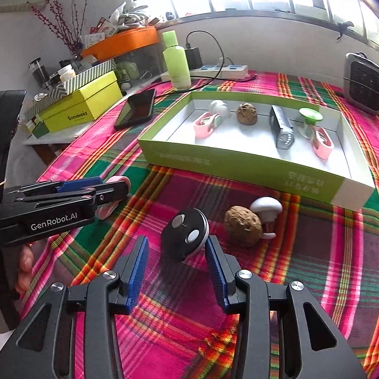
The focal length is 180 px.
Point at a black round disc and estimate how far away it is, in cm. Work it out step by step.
Pixel: (185, 234)
Opposite edges: (166, 255), (204, 214)
Size in pixels = sqrt((204 - 166)^2 + (255 - 214)^2) = 56 px
Physical size ≈ 3.9 cm
Depth = focal length * physical size / size in pixels = 180 * 3.9 / 56 = 12.5 cm
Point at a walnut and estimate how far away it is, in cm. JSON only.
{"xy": [243, 226], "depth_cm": 10.9}
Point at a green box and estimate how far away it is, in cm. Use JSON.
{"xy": [234, 163], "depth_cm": 14.7}
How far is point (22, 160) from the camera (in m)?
0.731
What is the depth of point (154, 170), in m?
0.204
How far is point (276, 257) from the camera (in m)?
0.111
